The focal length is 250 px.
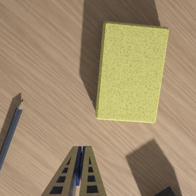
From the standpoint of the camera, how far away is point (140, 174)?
11.84 inches

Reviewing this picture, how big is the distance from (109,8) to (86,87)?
86mm

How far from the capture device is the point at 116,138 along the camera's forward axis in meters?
0.289

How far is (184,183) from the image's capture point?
306 millimetres

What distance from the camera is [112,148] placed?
0.291m

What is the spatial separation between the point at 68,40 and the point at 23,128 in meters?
0.112

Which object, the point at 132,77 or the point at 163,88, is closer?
the point at 132,77

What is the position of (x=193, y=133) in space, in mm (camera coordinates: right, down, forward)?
(113, 42, 290)

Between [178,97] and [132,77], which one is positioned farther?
[178,97]

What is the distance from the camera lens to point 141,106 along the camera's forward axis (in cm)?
25.2

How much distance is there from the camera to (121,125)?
0.935ft

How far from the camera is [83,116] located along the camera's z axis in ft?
0.921

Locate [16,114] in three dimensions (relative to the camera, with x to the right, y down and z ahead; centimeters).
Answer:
(-8.9, 1.8, 27.0)

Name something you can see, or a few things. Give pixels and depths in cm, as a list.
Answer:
- pencil (8, 139): 27.7 cm
- sponge (130, 71): 24.3 cm

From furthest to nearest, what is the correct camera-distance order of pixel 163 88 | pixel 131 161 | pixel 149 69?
pixel 131 161 > pixel 163 88 > pixel 149 69

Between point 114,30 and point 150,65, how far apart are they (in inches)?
1.94

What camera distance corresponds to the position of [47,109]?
27.7 cm

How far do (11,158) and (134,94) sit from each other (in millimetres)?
162
